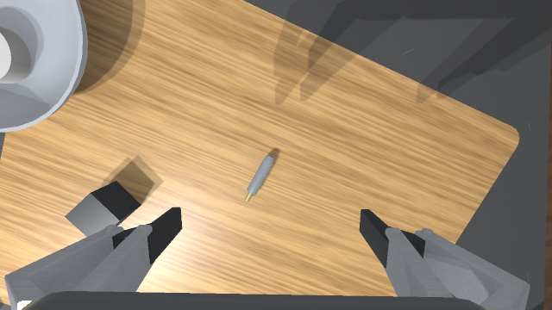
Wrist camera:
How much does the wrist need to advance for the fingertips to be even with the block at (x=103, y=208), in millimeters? 60
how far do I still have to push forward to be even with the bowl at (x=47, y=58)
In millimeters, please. 88
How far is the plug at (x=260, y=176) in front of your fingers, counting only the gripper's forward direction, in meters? 0.086
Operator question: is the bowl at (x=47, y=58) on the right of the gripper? no
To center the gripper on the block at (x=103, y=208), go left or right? left
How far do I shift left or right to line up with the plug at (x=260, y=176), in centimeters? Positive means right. -1.3
